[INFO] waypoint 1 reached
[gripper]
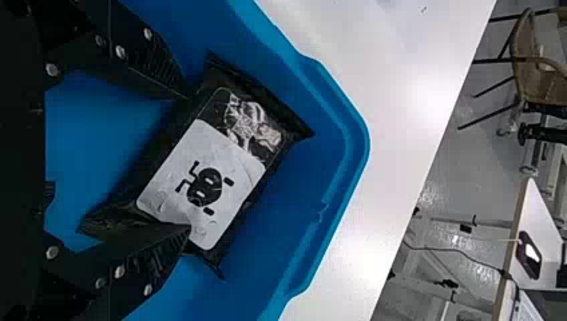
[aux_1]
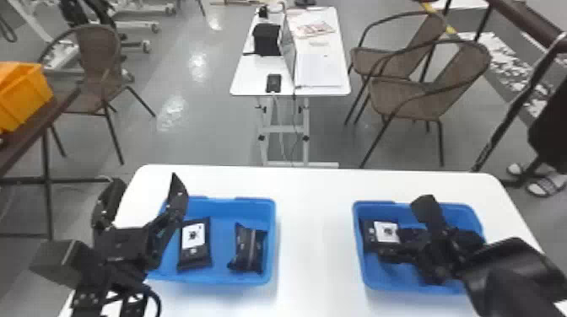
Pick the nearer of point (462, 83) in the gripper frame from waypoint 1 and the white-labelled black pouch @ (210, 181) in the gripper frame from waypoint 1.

the white-labelled black pouch @ (210, 181) in the gripper frame from waypoint 1

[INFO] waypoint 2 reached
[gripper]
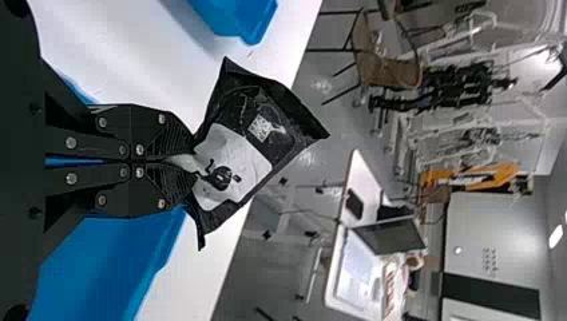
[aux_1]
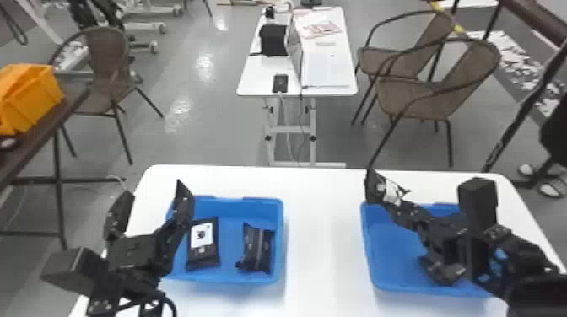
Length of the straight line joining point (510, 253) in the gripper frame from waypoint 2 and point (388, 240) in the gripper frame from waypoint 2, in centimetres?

684.4 cm

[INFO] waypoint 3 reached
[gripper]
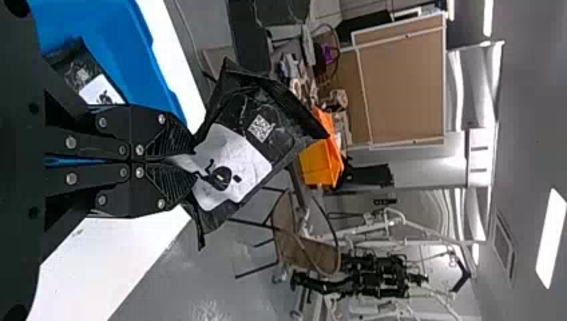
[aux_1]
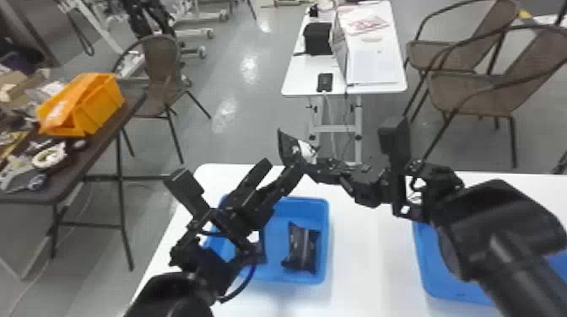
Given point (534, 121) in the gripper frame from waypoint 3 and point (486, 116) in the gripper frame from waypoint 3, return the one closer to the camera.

point (534, 121) in the gripper frame from waypoint 3

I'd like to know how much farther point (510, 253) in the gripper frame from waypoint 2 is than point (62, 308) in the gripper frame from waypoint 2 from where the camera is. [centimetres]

584.6 cm

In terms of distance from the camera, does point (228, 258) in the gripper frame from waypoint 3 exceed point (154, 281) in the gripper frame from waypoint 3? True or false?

true

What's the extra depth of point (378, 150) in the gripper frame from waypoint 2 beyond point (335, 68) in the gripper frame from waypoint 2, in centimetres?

101.2 cm

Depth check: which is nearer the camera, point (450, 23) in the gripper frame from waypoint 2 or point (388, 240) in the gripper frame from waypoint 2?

point (388, 240) in the gripper frame from waypoint 2

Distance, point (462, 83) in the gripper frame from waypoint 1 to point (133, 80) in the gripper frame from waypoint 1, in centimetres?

47.7 cm

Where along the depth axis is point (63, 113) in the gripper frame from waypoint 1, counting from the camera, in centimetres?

16.3 cm

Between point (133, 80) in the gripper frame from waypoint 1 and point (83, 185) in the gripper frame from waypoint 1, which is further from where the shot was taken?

point (83, 185) in the gripper frame from waypoint 1

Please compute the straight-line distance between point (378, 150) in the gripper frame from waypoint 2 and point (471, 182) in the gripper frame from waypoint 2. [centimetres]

303.9 cm

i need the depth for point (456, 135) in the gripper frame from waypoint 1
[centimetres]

205.2 cm

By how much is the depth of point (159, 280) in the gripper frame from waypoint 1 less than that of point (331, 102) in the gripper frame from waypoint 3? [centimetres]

289.8 cm

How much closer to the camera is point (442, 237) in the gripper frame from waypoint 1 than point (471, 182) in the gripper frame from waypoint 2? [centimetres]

364.0 cm

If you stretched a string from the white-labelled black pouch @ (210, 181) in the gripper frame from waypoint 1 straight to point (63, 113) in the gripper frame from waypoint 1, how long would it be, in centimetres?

9.0 cm

